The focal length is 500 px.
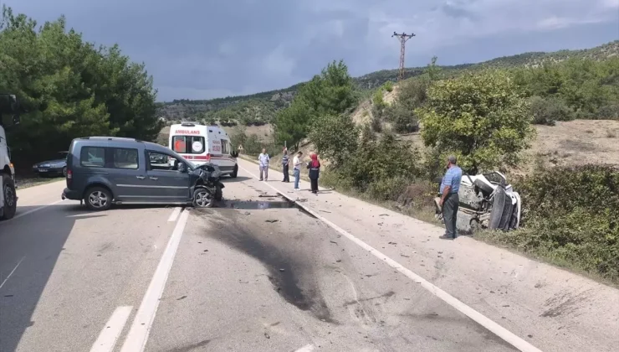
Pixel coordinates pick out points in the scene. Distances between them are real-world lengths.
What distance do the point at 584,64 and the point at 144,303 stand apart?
5879 cm

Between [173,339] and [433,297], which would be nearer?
[173,339]

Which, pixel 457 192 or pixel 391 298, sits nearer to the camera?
pixel 391 298

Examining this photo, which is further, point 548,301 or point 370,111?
point 370,111

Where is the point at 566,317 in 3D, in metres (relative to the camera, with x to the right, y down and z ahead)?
(2.94, 1.61, 5.76)

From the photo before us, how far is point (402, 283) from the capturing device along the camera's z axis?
698 centimetres

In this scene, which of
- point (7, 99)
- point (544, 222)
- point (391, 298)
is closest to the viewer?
point (391, 298)

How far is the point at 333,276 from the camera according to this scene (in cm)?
727

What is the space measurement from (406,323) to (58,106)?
32.6 metres

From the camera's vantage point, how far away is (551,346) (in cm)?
489

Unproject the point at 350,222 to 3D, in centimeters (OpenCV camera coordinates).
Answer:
(105, 118, 1277)

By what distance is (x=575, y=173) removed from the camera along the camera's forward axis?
1018 centimetres

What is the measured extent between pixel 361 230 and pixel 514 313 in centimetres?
575

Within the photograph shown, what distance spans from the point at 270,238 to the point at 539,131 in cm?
2766

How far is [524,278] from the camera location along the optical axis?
292 inches

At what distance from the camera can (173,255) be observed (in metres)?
8.29

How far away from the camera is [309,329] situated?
512 cm

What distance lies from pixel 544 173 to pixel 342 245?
4966 millimetres

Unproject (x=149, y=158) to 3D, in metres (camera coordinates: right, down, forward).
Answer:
(-4.35, -0.47, 13.70)

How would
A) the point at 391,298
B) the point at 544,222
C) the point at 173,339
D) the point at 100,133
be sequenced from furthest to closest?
the point at 100,133 > the point at 544,222 > the point at 391,298 > the point at 173,339

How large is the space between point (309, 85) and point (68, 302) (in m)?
52.9

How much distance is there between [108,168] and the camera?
43.7 ft

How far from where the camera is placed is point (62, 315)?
17.7 ft
